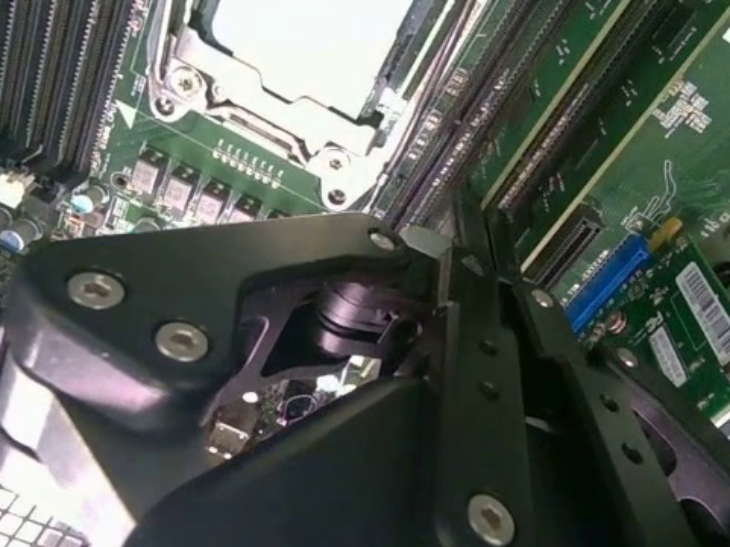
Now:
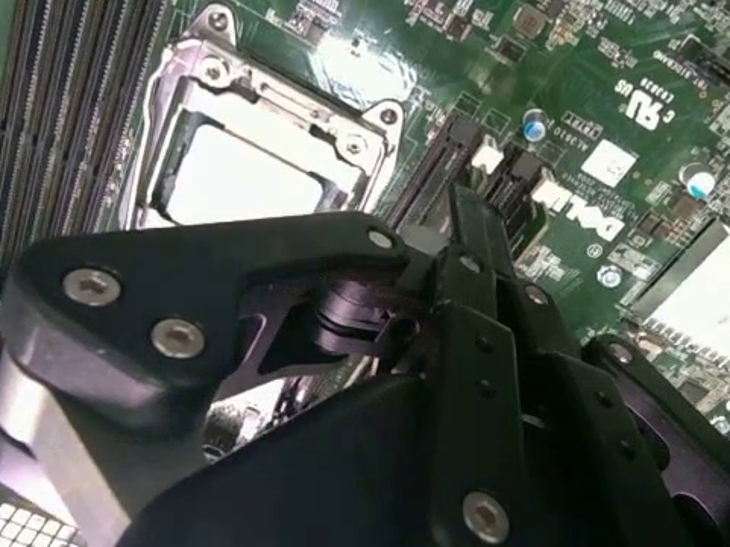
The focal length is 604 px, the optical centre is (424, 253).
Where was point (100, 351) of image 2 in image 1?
on the gripper
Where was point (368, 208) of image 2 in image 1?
[468, 26]
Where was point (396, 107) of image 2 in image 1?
out of view
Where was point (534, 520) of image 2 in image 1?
on the gripper
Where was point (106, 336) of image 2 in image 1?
on the gripper
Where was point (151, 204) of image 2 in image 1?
[189, 24]
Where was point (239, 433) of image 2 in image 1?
hidden
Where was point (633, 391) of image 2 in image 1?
on the gripper
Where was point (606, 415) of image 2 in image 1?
on the gripper
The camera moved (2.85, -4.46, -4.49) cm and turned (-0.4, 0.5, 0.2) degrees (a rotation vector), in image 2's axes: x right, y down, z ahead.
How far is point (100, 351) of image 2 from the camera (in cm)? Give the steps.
Same point in image 1: it moves with the camera, so can't triangulate
Estimated depth ≈ 6.7 cm
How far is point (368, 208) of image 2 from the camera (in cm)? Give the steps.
Same point in image 1: (468, 26)
Lens distortion: small
Corrected for the turn = (468, 26) rotated by (0.4, -0.5, -0.2) degrees = (462, 21)
Disparity in y = 21 - 208 = -187 px
Pixels from centre = 21 - 253 = -232 px
Depth = (focal length * move down - pixels from centre * move ahead) / disparity = (604 * (-4.46) - (-232) * (-4.49)) / (-187) = (-2693.84 - 1041.68) / (-187) = -3735.52 / (-187) = 20.0 cm
